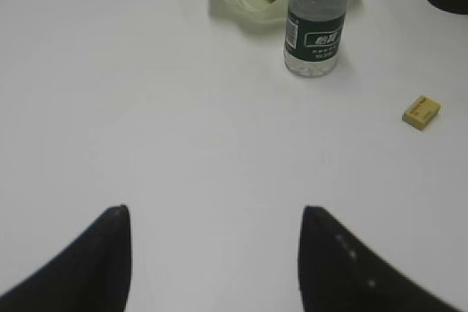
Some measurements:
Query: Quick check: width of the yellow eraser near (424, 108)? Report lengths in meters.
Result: I'd estimate 0.022 m.
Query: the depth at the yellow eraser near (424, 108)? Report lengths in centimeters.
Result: Approximately 43.0 cm.
